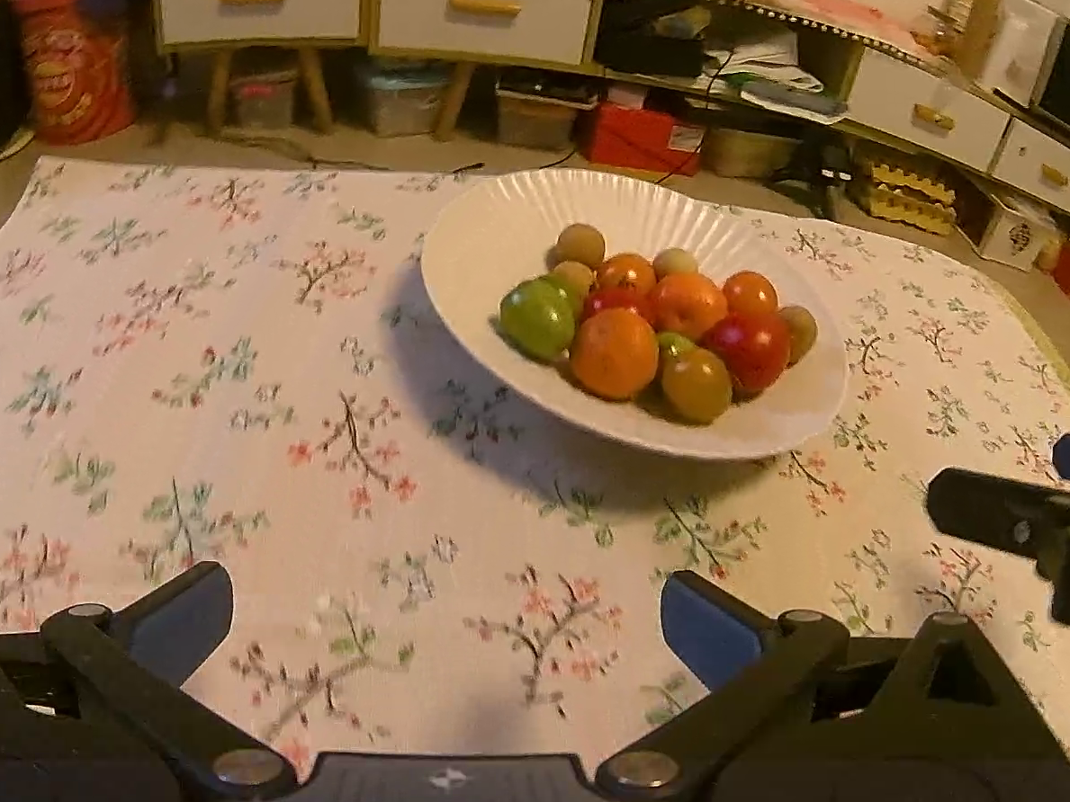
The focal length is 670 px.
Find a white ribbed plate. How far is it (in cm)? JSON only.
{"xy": [494, 235], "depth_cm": 32.9}
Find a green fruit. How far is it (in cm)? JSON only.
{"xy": [535, 316], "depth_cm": 26.5}
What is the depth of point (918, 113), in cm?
101.8
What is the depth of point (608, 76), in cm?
105.8
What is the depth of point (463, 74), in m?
1.09
